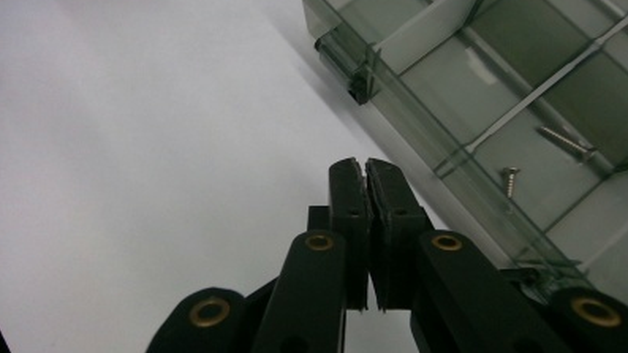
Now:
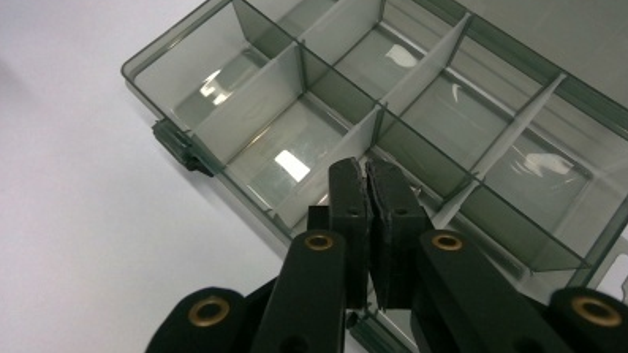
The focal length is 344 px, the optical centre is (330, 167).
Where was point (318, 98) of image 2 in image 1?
[481, 38]
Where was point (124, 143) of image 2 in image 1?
[259, 55]
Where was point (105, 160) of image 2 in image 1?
[238, 71]
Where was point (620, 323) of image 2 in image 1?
on the gripper
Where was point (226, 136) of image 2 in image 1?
[392, 61]
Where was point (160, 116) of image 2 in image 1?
[335, 23]
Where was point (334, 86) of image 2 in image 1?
[525, 20]
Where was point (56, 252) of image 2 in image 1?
[187, 160]
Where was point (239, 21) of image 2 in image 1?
out of view
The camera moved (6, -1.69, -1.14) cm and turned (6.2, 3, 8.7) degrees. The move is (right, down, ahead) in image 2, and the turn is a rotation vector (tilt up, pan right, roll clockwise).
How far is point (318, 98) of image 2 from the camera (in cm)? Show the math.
Match in image 1: (481, 38)
Lens distortion: small
With the camera's turn undone = (481, 38) rotated by (-6.2, -3, -8.7) degrees = (438, 62)
Parallax in x = 438 - 318 = 120 px
Pixels from centre = 438 - 330 = 108 px
Depth = (focal length × move right - pixels from centre × move ahead) / parallax = (344 × 6 - 108 × (-1.14)) / 120 = (2064 - (-123.12)) / 120 = 2187.12 / 120 = 18.2 cm
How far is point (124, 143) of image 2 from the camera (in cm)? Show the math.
Match in image 1: (259, 55)
Lens distortion: small
With the camera's turn undone = (259, 55) rotated by (-6.2, -3, -8.7) degrees = (229, 107)
Parallax in x = 229 - 124 = 105 px
Pixels from centre = 229 - 330 = -101 px
Depth = (focal length × move right - pixels from centre × move ahead) / parallax = (344 × 6 - (-101) × (-1.14)) / 105 = (2064 - 115.14) / 105 = 1948.86 / 105 = 18.6 cm
